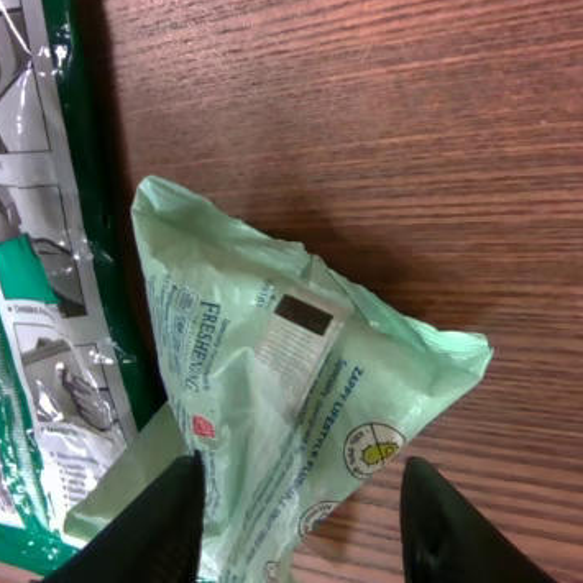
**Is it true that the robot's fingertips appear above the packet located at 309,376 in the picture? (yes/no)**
No

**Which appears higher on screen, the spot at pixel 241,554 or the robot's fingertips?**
The robot's fingertips

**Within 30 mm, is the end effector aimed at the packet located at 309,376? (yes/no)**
Yes

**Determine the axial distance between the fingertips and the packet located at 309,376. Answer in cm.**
Roughly 1.4 cm

